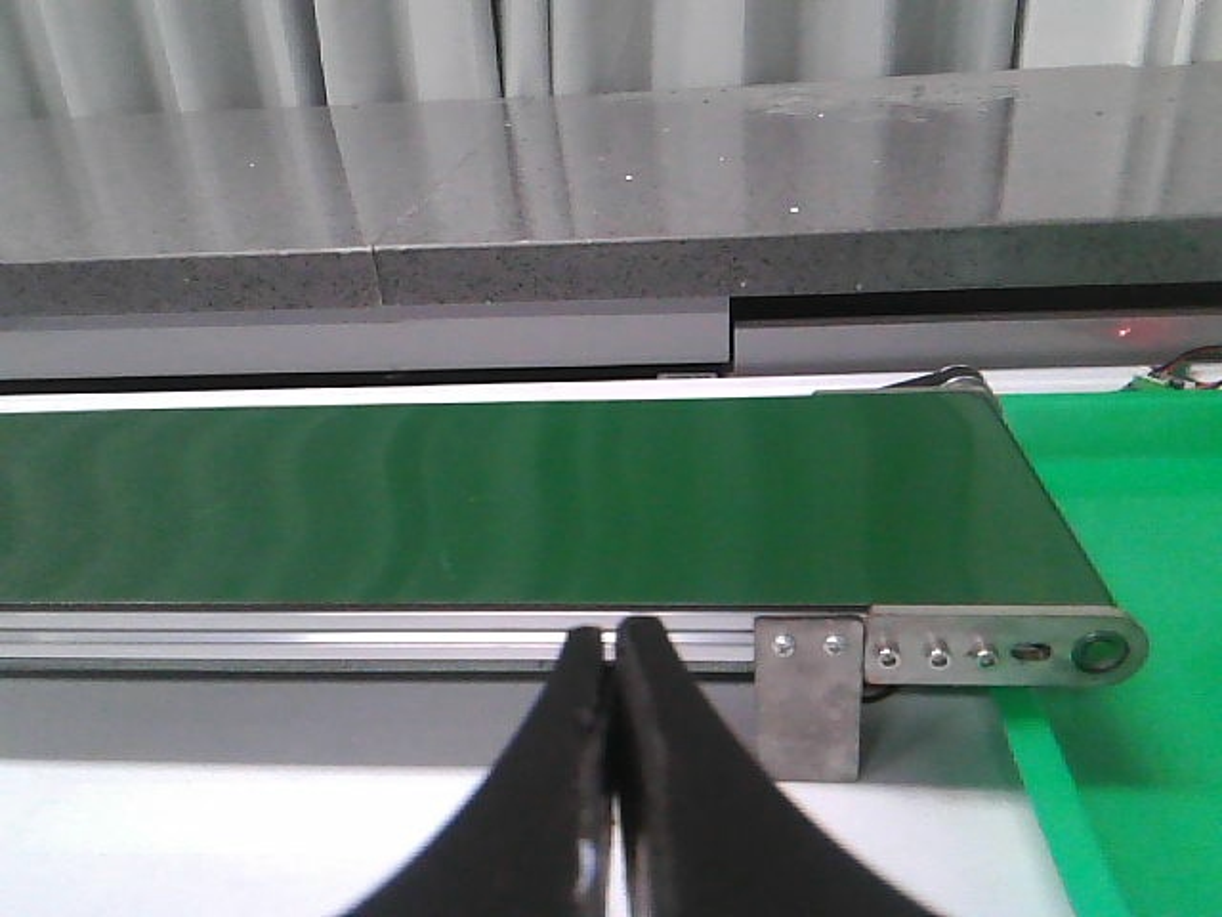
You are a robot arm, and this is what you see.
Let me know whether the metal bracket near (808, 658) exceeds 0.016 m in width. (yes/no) Yes.
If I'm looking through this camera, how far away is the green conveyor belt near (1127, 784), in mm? 308 mm.
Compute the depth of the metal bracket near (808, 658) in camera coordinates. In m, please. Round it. 0.30 m.
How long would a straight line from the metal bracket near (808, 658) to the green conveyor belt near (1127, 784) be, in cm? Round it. 11 cm.
